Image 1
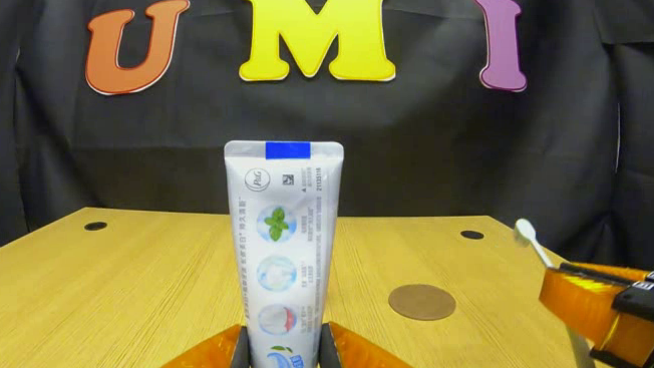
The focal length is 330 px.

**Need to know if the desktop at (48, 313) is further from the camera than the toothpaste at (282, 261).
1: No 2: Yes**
2

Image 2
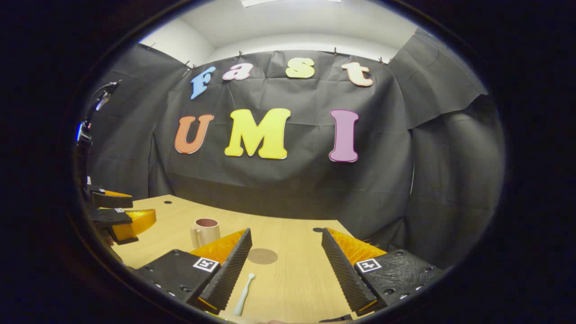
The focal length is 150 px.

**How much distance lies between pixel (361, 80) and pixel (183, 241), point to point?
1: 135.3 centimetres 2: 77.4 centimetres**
1

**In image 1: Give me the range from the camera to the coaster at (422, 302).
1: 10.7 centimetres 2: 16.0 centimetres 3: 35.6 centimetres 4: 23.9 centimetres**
3

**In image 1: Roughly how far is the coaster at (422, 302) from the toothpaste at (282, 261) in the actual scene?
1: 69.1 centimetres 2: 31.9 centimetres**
2

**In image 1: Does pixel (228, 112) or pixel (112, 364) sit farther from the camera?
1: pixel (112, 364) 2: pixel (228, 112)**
2

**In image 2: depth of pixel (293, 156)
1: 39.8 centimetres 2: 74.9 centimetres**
2

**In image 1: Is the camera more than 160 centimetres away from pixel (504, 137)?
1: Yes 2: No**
2

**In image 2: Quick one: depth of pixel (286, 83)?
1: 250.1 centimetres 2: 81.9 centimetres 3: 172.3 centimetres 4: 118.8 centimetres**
2

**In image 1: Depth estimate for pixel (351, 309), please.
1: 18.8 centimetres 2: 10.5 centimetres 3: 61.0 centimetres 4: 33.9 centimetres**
4

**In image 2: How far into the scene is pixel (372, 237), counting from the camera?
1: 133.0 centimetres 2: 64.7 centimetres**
2

